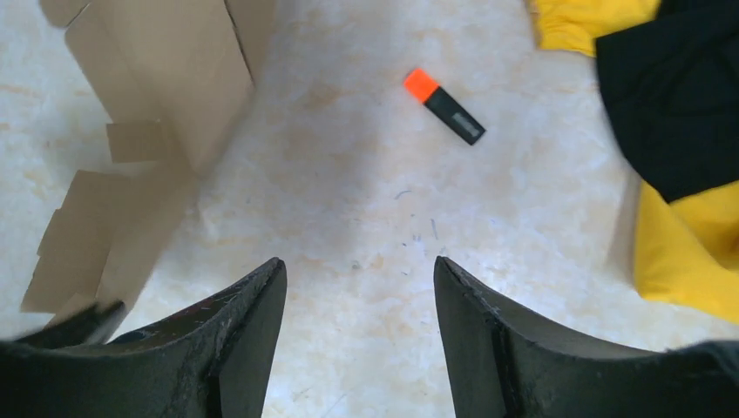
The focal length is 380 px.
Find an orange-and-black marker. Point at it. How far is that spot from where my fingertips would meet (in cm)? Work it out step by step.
Where the fingertips would meet: at (359, 263), depth: about 14.9 cm
Orange-and-black marker: at (422, 86), depth: about 41.9 cm
Forward = object depth - fingertip depth = 41.9 - 14.9 = 27.0 cm
Right of the fingertips: about 6.2 cm
Down from the fingertips: about -16.0 cm
Distance = sqrt(forward^2 + right^2 + down^2) = sqrt(27.0^2 + 6.2^2 + (-16.0)^2) = 32.0 cm
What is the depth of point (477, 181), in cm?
42.8
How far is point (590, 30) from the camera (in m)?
0.392
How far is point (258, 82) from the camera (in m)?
0.456
